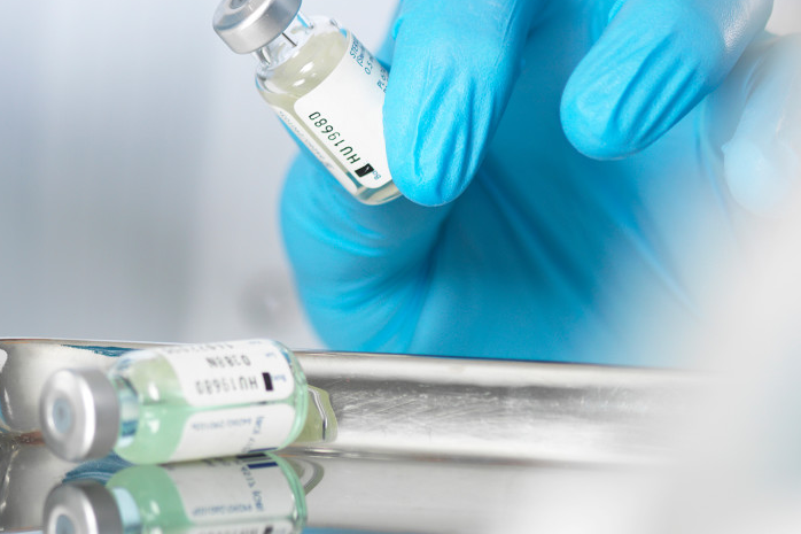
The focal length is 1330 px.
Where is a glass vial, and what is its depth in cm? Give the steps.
Pixel: (178, 402)
Edge pixels: (43, 419), (305, 391)
Size in the image = √((305 − 43)² + (419 − 391)²) = 263 px
Actual size ≈ 3.3 cm
Distance = focal length × actual size ÷ size in the image = 1330 × 3.3 ÷ 263 = 16.7 cm
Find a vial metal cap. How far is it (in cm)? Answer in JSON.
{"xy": [257, 10], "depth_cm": 20.8}
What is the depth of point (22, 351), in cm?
18.6
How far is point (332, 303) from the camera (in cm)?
27.8
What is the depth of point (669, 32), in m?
0.212
